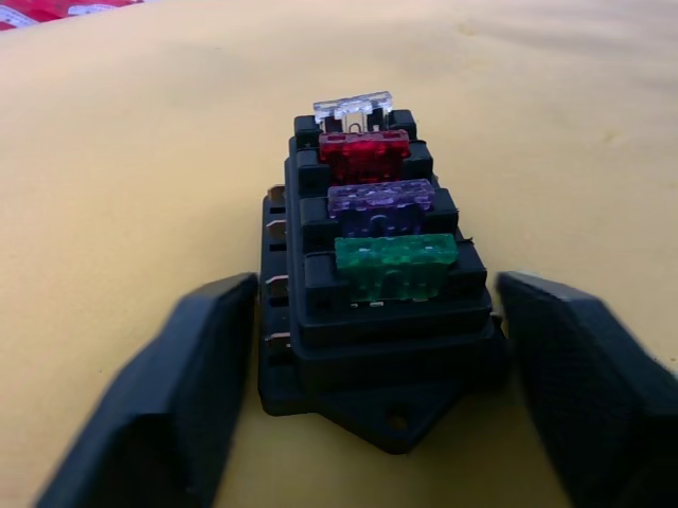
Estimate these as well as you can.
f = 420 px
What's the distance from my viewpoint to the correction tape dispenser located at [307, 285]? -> not in view
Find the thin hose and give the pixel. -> no thin hose in this image
Give the pixel coordinates of the fuse box. -> [381, 360]
